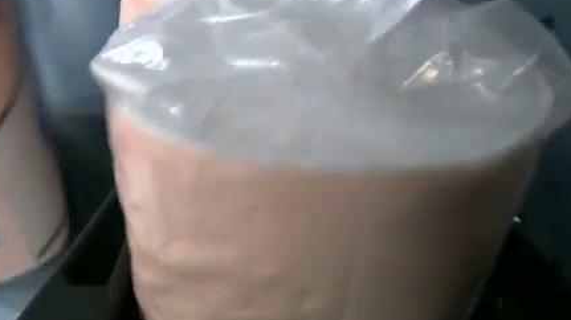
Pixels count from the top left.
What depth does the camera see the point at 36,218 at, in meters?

0.217 meters

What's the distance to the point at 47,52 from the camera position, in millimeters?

376 millimeters

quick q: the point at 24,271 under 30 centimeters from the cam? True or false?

true

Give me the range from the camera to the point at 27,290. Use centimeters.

22.4 centimeters

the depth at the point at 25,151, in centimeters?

19.6 centimeters

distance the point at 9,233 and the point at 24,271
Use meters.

0.030 meters

